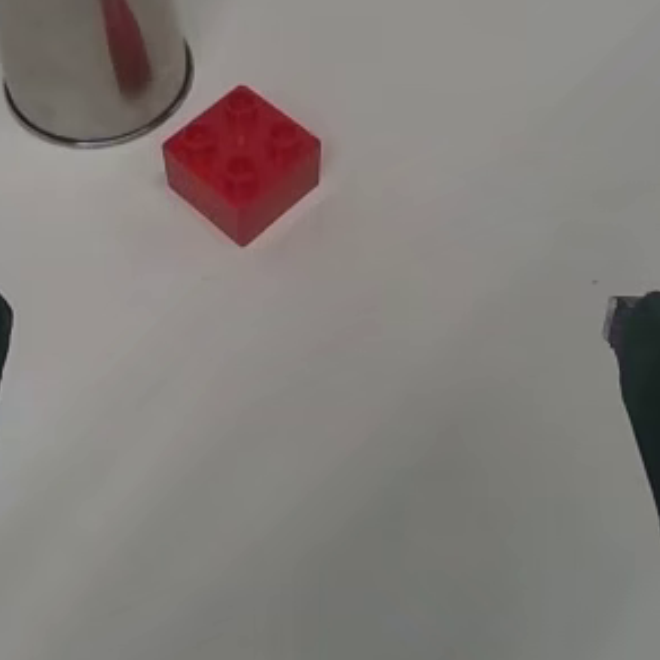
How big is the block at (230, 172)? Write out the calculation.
Physical size ~ 3.7 cm
Edge pixels: (194, 210), (288, 115)
Apparent size = sqrt((288 - 194)**2 + (210 - 115)**2) = 134 px
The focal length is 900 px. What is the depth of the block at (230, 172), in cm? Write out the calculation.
Distance from the camera = focal length * physical size / apparent size = 900 * 3.7 / 134 = 24.9 cm
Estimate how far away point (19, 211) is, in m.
0.255
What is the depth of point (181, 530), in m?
0.195
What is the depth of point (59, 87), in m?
0.248
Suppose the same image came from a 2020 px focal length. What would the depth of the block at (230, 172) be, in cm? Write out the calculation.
Distance from the camera = focal length * physical size / apparent size = 2020 * 3.7 / 134 = 55.8 cm
